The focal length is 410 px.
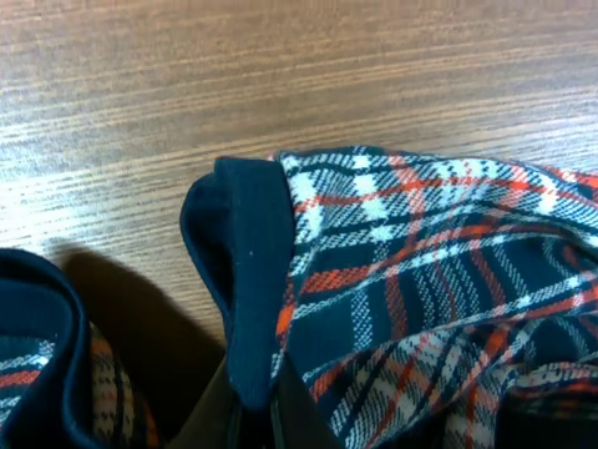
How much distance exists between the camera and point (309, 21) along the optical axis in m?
0.164

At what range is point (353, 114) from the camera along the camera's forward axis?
6.63 inches

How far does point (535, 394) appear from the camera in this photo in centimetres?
15.9

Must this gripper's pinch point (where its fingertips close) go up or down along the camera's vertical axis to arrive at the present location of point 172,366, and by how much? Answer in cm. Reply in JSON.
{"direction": "down", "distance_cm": 2.2}

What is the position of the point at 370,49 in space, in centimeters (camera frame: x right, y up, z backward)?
(2.9, 7.2, -17.0)

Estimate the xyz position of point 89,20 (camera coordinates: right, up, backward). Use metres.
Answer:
(-0.080, 0.077, -0.146)

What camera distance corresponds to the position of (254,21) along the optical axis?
0.159 metres

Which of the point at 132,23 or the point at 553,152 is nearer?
the point at 132,23

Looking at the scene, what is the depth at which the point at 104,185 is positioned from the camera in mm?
148

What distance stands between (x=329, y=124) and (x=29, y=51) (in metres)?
0.118

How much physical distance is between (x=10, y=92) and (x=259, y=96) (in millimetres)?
94

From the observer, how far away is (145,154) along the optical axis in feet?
0.496

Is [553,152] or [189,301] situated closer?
[189,301]

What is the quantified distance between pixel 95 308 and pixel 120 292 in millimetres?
11

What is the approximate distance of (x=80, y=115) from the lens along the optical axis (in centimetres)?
14.6

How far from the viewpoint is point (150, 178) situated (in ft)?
0.498

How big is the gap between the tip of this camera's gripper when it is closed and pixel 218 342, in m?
0.069

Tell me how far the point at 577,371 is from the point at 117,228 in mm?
187

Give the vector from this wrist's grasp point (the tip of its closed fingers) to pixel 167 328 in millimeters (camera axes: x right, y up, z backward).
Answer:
(-42, -7, -59)

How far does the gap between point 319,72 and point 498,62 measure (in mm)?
80

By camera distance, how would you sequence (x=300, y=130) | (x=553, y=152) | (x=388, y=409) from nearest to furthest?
(x=388, y=409)
(x=300, y=130)
(x=553, y=152)

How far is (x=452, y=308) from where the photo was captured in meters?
0.150

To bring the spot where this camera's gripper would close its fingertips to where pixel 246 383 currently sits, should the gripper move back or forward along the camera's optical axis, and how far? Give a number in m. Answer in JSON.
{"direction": "back", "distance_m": 0.018}

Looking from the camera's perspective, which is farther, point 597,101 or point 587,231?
point 597,101

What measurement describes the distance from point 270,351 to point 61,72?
13.3 cm

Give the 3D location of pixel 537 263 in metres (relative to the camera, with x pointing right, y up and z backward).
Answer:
(0.088, -0.015, -0.157)

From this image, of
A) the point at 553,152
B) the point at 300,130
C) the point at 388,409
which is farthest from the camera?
the point at 553,152
